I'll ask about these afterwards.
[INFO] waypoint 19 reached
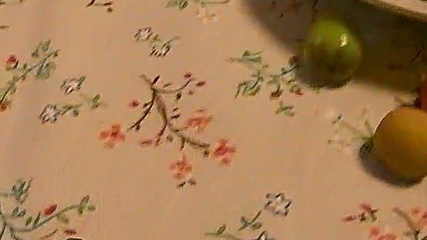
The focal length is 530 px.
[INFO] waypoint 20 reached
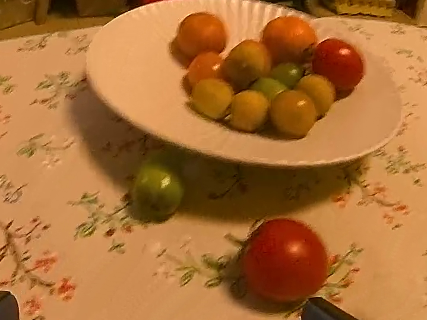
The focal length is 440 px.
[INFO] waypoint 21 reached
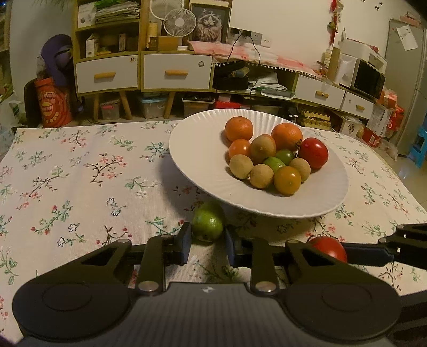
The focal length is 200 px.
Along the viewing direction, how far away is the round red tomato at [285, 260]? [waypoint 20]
Around 18.2cm.
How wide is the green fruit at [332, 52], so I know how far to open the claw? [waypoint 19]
Around 2.6cm.
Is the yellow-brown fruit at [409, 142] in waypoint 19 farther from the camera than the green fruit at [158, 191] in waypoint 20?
No.
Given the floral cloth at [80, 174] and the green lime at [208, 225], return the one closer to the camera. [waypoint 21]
The green lime.
